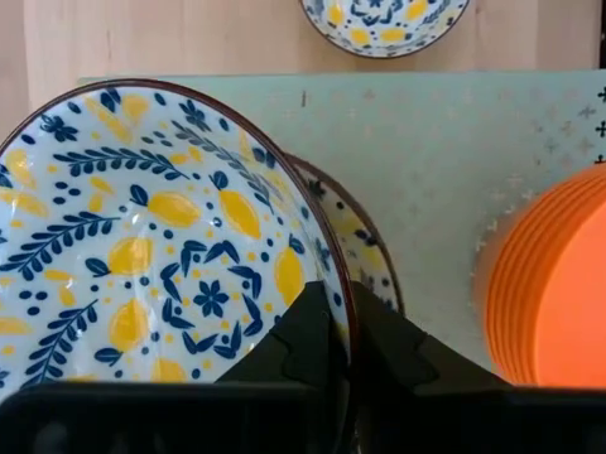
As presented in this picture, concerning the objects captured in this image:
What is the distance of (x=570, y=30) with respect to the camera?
1.100 feet

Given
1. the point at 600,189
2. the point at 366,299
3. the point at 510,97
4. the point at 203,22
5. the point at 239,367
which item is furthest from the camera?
the point at 203,22

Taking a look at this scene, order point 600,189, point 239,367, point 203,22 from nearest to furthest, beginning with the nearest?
point 239,367 → point 600,189 → point 203,22

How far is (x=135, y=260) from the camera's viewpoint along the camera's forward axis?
148mm

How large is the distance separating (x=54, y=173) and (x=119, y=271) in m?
0.041

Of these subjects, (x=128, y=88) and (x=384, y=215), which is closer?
(x=128, y=88)

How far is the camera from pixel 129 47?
342 mm

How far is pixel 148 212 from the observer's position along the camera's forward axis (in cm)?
14.5

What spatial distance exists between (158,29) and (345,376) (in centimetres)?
35.2

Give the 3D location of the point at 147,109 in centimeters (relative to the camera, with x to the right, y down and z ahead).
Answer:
(-4.4, -3.3, 11.2)

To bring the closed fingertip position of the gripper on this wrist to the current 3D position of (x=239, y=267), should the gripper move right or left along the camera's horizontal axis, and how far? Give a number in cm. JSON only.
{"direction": "left", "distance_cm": 2.7}

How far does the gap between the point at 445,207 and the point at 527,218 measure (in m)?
0.052

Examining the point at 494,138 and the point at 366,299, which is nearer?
the point at 366,299

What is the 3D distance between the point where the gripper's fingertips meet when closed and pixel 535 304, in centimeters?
6.9

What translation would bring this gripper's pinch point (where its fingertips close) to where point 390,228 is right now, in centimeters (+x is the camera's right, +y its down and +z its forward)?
(4.0, -1.9, 10.1)

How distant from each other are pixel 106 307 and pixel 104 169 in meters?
0.051

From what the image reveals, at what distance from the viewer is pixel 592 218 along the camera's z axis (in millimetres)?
124

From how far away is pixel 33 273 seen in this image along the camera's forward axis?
13.7cm

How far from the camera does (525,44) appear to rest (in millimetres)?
336

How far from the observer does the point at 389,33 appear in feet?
1.054

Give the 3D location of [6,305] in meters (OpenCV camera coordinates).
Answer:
(-0.100, 0.027, 0.132)

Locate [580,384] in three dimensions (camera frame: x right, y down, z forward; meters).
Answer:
(0.113, 0.064, 0.170)

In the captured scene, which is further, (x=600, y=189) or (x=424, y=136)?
(x=424, y=136)

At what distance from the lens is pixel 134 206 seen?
0.473 feet

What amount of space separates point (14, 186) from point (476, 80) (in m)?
0.204

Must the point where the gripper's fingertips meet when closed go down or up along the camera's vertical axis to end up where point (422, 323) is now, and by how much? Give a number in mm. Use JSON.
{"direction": "down", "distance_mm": 30}

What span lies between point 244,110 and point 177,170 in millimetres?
85
